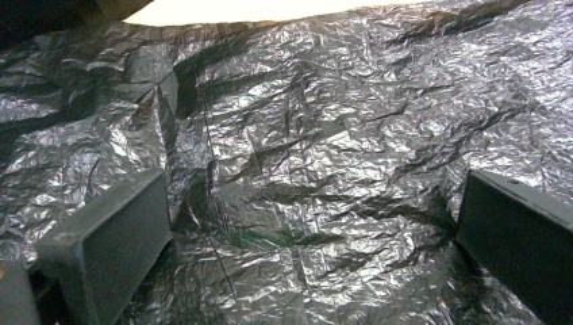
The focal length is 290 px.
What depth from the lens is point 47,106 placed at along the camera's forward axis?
0.119 m

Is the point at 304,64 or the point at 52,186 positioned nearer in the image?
the point at 52,186

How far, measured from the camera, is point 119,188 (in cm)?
7.2

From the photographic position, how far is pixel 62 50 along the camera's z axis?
5.15 inches

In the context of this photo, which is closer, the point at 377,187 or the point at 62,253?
the point at 62,253

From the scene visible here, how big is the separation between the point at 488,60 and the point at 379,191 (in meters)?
0.083

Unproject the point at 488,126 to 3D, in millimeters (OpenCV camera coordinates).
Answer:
(79, -14, 114)

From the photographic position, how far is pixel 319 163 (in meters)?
0.107

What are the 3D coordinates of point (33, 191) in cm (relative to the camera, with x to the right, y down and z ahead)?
(-9.0, 1.1, 10.4)

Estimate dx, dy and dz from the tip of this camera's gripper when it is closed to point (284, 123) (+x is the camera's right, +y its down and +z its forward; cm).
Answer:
(-0.9, -2.1, 0.2)

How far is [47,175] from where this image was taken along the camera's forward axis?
106 millimetres

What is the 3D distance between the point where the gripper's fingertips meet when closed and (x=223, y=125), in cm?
3.9

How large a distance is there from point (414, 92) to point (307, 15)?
0.063 metres

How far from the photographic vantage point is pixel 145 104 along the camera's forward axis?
119 millimetres

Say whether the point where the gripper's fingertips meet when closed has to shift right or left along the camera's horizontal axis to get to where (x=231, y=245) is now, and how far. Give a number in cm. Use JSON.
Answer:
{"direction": "left", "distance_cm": 2.7}

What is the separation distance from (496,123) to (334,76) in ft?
0.218

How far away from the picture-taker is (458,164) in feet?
0.353

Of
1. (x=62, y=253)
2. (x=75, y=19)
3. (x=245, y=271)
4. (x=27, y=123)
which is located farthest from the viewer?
(x=75, y=19)

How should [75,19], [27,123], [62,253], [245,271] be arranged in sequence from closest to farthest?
[62,253], [245,271], [27,123], [75,19]

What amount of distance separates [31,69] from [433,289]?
0.584ft

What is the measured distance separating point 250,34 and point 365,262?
108mm

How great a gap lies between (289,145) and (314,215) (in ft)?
0.092

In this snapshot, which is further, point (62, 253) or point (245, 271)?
point (245, 271)

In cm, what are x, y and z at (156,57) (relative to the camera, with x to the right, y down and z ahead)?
(-5.8, -4.6, 13.0)

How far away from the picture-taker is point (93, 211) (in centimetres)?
6.2

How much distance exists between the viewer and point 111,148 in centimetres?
11.1

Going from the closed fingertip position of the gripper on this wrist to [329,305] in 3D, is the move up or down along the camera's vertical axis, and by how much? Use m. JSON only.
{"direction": "down", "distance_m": 0.036}
